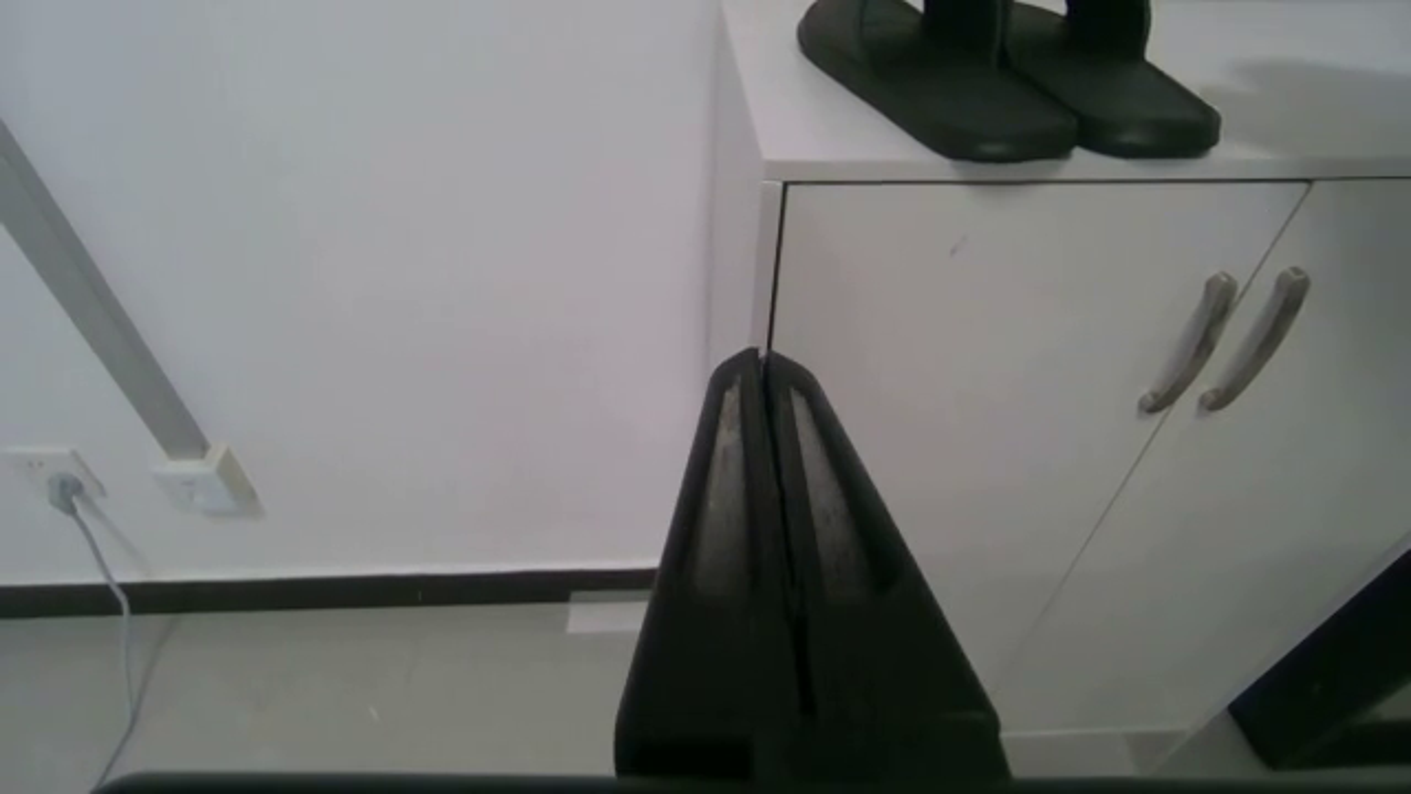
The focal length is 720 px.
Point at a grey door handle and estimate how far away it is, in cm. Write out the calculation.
Pixel: (1218, 298)
Endpoints: (1157, 411), (1232, 276)
Span in the image = √((1232 - 1157)² + (411 - 276)²) = 154 px
Actual span ≈ 7.4 cm
Depth = focal length · actual span / span in the image = 720 · 7.4 / 154 = 34.6 cm
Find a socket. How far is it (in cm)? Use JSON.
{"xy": [40, 462], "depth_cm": 66.7}
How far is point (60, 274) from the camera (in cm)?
53.2
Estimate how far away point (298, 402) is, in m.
0.638
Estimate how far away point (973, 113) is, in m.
0.270
